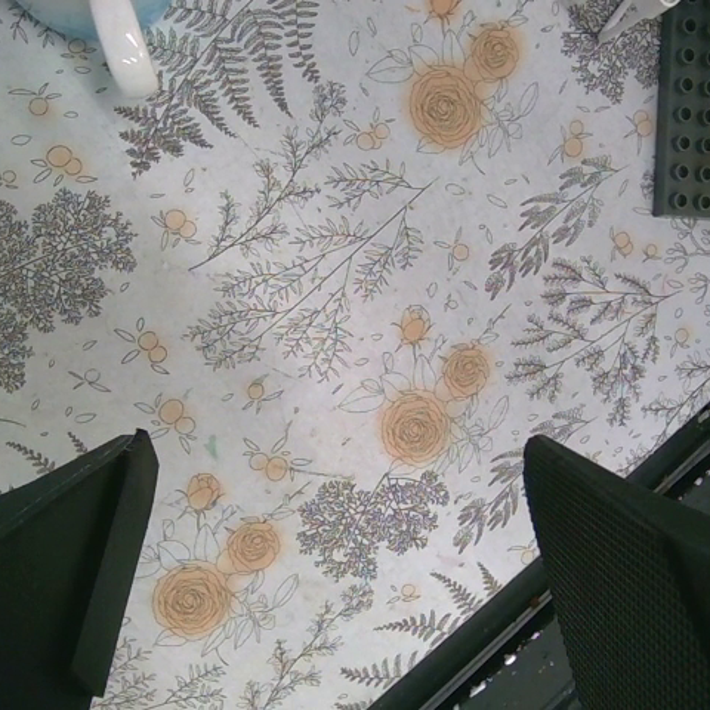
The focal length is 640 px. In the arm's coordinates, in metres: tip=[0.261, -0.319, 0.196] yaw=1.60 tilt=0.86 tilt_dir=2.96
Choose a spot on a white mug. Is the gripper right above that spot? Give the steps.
White mug: pixel (126, 52)
Going straight down, the gripper lands at: (258, 384)
Offset right in the picture ≈ -0.056 m
Offset up in the picture ≈ 0.129 m
Picture right, in the arm's axes = (cos(yaw), sin(yaw)) = (cos(1.60), sin(1.60)) = (-0.029, 1.000)
Picture up, in the arm's axes = (-sin(yaw), cos(yaw)) = (-1.000, -0.029)
Move = offset right · picture right + offset up · picture up = -0.056 · (-0.029, 1.000) + 0.129 · (-1.000, -0.029) = (-0.127, -0.060) m
Target = tip + move = (0.261, -0.319) + (-0.127, -0.060) = (0.134, -0.379) m
Length of the move = √((-0.127)² + (-0.060)²) = 0.140 m
Lined up (within 0.02 m)? 0.140 ≥ 0.02, so no
